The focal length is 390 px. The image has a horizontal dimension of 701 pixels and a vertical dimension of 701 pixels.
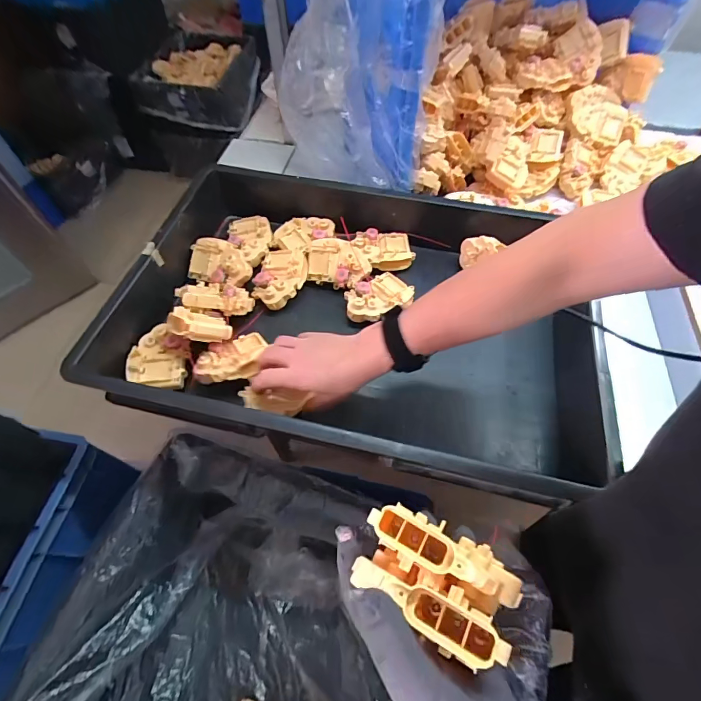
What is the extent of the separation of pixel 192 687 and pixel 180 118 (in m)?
2.15

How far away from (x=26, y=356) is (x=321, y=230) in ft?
5.12

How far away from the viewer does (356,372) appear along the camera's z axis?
0.41 metres

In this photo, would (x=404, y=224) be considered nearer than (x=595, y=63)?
Yes

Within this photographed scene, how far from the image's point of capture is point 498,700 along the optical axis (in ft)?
0.77

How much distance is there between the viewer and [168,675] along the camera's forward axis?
581 mm

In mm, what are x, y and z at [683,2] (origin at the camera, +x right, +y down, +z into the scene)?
(560, -585, 651)

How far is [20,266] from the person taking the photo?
1441mm

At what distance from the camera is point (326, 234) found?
63.1 cm

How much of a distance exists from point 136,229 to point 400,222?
1.58m

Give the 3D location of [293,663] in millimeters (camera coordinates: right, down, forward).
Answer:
(-86, 472, 582)

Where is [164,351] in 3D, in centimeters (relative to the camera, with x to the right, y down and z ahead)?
(-25.0, 0.1, 52.0)

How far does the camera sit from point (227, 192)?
68.1 cm

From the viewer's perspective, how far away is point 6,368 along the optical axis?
1.50 meters

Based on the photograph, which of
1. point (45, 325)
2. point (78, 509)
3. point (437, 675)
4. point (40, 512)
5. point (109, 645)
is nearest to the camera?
point (437, 675)

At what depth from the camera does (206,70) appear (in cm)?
201.8

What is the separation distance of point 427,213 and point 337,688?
731 millimetres

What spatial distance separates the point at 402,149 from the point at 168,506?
0.62 m

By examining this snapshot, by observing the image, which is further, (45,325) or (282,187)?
(45,325)

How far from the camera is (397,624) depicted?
0.717ft

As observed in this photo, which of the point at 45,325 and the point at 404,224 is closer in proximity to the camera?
the point at 404,224

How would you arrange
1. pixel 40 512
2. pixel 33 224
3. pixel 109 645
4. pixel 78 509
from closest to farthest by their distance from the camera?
pixel 109 645 < pixel 40 512 < pixel 78 509 < pixel 33 224

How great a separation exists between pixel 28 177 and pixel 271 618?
210.1 cm
